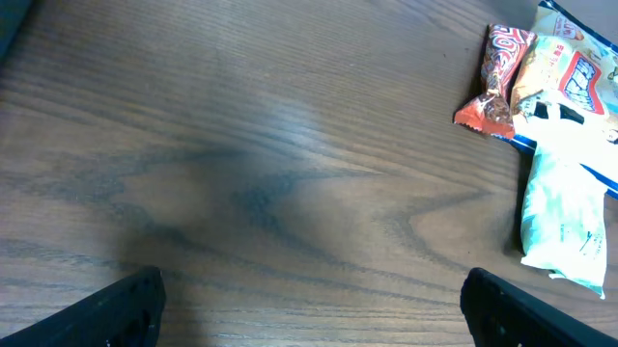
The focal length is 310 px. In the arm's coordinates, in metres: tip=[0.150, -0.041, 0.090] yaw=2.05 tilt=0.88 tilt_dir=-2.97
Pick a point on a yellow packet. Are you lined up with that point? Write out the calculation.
Yellow packet: at (570, 66)
Going straight down, the gripper lands at: (248, 289)
Gap right in the image ≈ 0.322 m
Gap up in the image ≈ 0.232 m
Image right, in the arm's axes = (cos(yaw), sin(yaw)) = (cos(2.05), sin(2.05)) = (-0.461, 0.887)
Image up, in the arm's axes = (-sin(yaw), cos(yaw)) = (-0.887, -0.461)
Move = gap right * image right + gap up * image up = 0.322 * (-0.461, 0.887) + 0.232 * (-0.887, -0.461) = (-0.354, 0.179) m
Goal = tip + move = (0.150, -0.041) + (-0.354, 0.179) = (-0.204, 0.138) m
Length of the move = sqrt((-0.354)^2 + 0.179^2) = 0.397 m
Lined up (within 0.02 m)? 0.397 >= 0.02, so no
